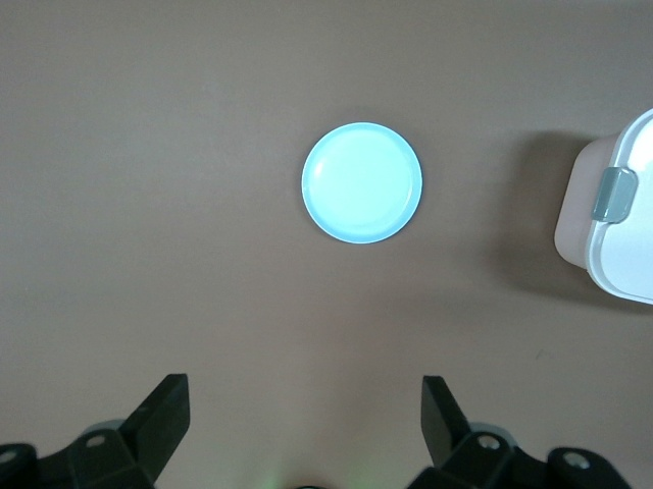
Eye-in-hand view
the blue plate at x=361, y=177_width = 18.5 centimeters
